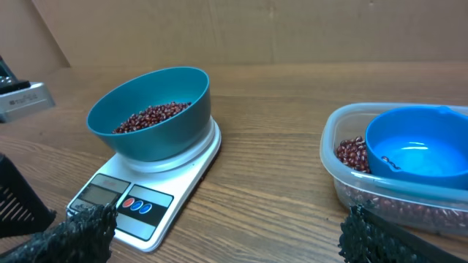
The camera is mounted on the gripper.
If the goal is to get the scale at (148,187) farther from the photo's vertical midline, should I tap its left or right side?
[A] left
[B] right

B

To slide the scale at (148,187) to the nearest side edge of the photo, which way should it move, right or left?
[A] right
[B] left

B

